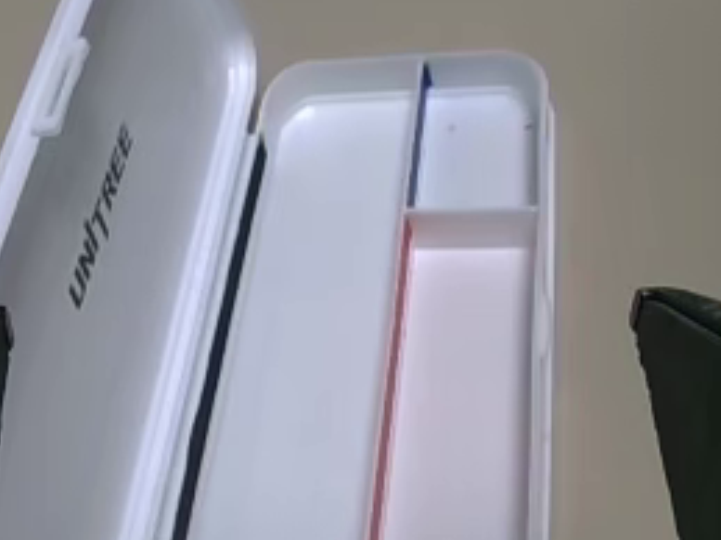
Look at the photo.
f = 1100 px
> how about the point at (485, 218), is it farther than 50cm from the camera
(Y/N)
N
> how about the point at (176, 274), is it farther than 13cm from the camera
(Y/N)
Y
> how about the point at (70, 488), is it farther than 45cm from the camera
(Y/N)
N
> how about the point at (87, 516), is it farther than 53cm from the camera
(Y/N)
N
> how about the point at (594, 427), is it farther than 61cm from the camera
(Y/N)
N
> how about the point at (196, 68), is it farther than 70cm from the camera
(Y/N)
N
